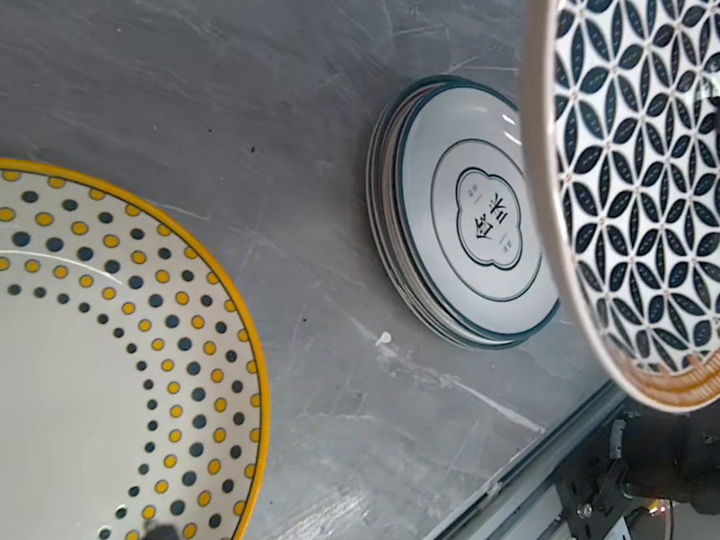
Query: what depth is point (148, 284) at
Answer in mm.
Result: 297 millimeters
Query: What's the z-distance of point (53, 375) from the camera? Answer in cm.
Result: 28 centimeters
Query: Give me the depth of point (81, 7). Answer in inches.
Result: 13 inches
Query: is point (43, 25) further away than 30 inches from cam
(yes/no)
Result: No
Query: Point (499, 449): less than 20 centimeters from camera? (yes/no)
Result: No
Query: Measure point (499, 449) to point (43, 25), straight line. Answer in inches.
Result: 15 inches
